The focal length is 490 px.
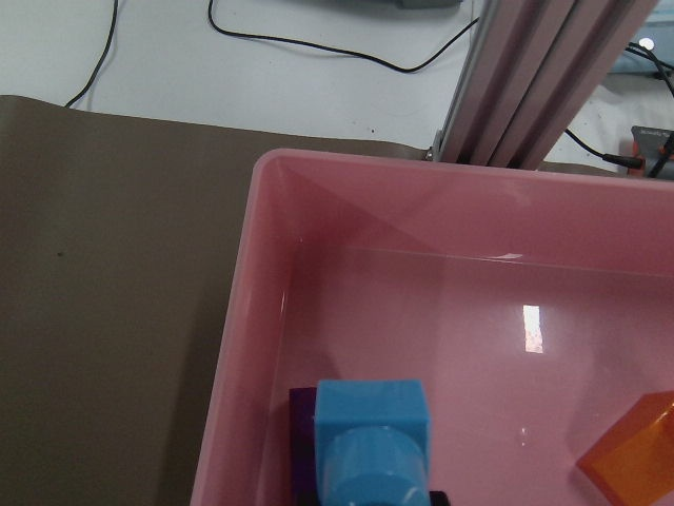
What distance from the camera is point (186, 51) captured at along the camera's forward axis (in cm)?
53.2

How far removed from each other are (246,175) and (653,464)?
302mm

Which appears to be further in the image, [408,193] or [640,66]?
[640,66]

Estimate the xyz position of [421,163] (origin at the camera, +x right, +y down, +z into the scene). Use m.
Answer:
(0.042, -0.046, 0.244)

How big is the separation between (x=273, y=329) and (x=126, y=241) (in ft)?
0.426

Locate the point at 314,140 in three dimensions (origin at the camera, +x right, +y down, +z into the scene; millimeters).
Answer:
(-17, -86, 364)

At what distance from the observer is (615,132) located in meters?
0.487

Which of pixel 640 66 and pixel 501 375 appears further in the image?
pixel 640 66

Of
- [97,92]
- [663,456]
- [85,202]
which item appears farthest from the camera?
[97,92]

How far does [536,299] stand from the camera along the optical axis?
1.041 feet

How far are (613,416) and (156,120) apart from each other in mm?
372

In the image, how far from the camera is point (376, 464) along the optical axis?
0.132m

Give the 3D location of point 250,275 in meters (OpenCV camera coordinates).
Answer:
(-0.041, 0.009, 0.228)

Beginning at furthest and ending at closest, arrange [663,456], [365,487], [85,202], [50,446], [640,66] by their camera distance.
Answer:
[640,66], [85,202], [50,446], [663,456], [365,487]

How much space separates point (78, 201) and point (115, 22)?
11.96 inches

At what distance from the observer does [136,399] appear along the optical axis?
304 millimetres

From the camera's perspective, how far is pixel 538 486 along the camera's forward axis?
28.1 centimetres

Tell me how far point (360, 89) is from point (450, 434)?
0.360 metres

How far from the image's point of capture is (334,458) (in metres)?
0.140

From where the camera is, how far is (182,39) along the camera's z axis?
1.764ft

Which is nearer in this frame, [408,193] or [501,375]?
[408,193]

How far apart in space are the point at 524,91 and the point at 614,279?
0.494 feet

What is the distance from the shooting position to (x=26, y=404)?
0.996 feet
